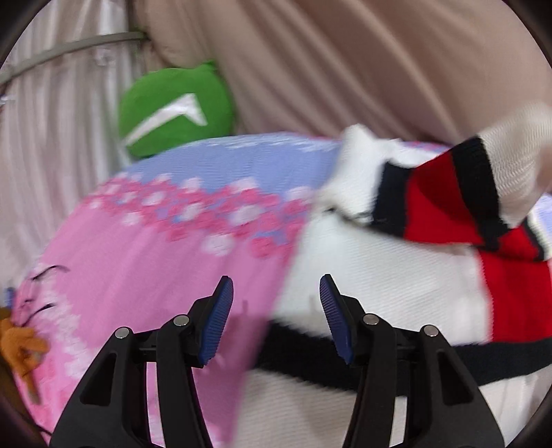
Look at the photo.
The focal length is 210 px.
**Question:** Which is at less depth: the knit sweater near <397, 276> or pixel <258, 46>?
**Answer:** The knit sweater near <397, 276> is the nearer one.

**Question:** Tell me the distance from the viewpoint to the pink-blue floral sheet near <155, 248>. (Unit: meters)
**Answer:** Somewhere near 0.245 m.

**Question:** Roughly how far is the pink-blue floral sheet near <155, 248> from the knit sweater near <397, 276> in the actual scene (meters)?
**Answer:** Close to 0.277 m.

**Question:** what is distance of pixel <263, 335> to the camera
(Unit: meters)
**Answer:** It's roughly 0.155 m from the lens.

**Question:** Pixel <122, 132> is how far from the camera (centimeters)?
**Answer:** Looks like 47.7 cm.

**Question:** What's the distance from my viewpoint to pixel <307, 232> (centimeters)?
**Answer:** I'd say 22.3 cm.

